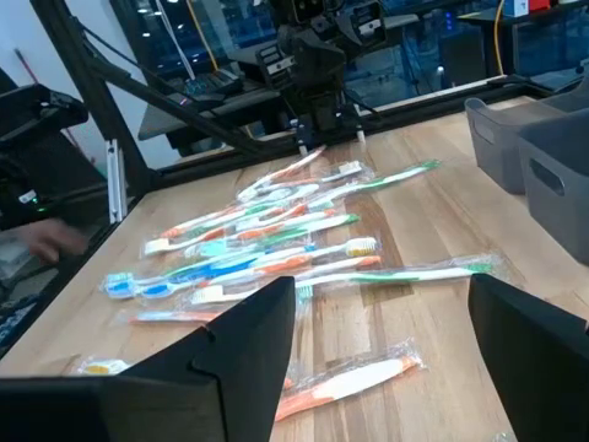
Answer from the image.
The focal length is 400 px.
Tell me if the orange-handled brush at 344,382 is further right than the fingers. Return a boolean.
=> False
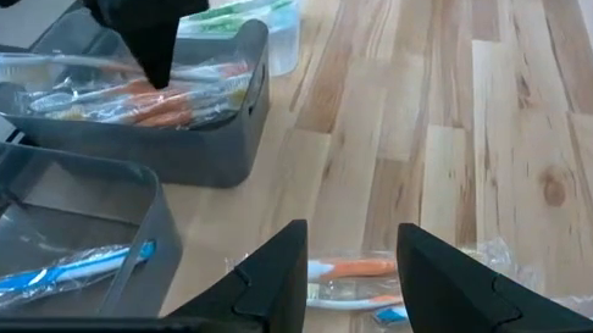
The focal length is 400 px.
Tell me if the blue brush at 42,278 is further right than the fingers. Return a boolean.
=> False
